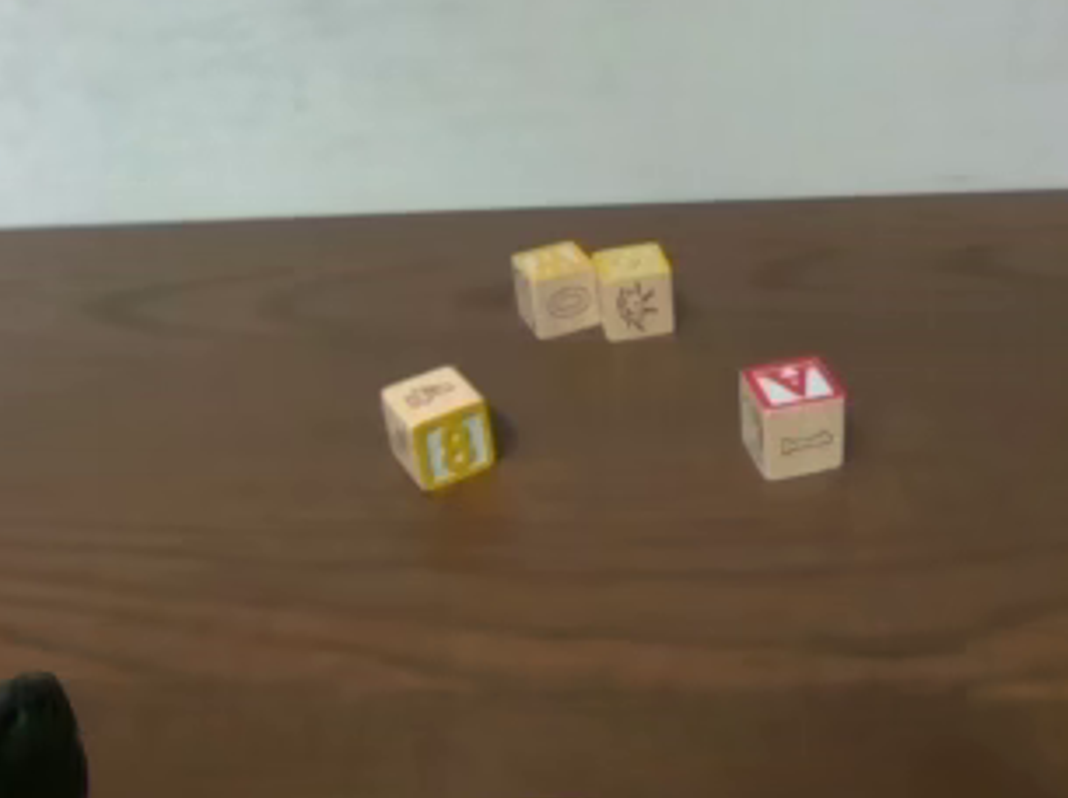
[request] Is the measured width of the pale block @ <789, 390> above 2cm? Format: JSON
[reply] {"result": true}
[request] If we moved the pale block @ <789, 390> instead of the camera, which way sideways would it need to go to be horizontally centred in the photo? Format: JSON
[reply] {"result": "left"}
